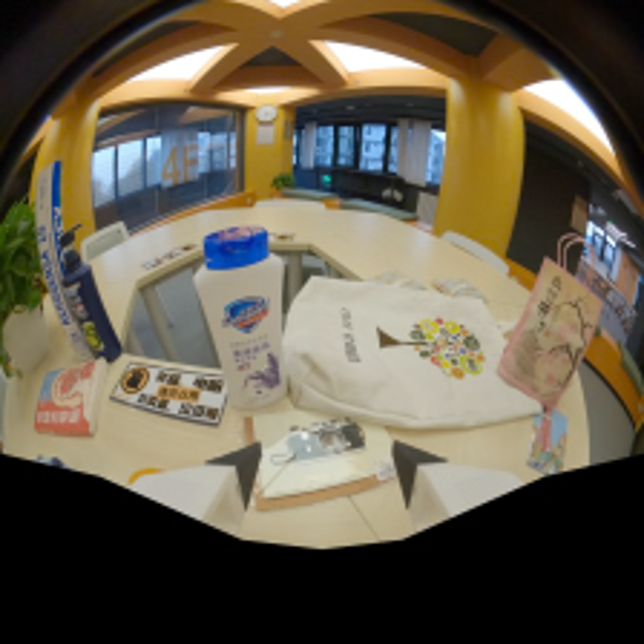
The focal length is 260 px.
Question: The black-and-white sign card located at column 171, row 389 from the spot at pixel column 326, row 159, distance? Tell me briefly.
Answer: Looks like 5921 mm.

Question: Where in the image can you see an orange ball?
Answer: I don't see any orange ball in this image.

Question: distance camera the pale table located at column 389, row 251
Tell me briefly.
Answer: Roughly 753 mm from the viewpoint.

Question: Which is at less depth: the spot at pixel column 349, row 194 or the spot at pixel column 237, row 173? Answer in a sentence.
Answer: I'd say the spot at pixel column 237, row 173.

